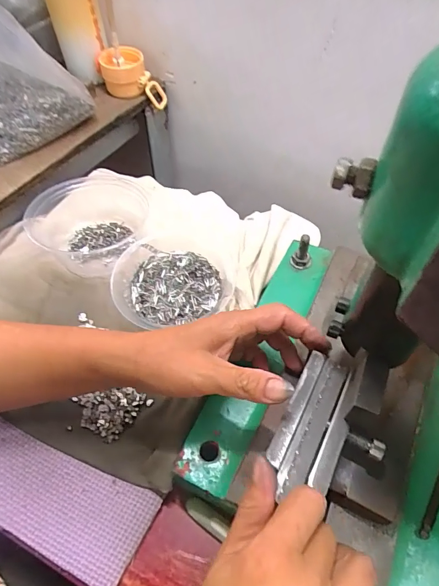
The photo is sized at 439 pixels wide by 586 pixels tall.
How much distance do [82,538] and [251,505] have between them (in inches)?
6.60

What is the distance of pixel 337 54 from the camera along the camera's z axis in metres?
0.487

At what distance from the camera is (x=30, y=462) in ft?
1.097

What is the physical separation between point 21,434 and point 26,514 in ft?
0.214

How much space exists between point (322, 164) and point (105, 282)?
0.495 metres

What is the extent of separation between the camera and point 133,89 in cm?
61.9

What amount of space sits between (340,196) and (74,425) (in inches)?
25.93

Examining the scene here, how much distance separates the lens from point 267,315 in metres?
0.276

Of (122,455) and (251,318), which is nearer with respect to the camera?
(251,318)

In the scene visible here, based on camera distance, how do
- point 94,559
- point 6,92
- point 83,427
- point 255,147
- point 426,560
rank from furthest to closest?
point 255,147, point 6,92, point 83,427, point 94,559, point 426,560

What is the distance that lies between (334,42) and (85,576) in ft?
1.928

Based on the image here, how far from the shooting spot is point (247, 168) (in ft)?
2.620

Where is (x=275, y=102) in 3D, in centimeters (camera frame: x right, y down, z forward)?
(8.9, -30.2, 61.8)

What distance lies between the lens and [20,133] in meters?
0.524

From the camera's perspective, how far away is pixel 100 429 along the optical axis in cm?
34.4

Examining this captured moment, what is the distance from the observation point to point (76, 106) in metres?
0.543

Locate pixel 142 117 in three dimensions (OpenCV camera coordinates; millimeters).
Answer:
(-136, -308, 685)

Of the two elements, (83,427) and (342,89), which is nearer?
(83,427)

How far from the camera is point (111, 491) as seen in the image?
320mm

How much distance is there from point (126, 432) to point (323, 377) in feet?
0.593

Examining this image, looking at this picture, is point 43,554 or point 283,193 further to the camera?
point 283,193

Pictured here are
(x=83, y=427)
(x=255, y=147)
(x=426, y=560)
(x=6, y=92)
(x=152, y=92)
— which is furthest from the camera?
(x=255, y=147)

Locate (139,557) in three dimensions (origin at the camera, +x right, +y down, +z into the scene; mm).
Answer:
(-62, 204, 301)
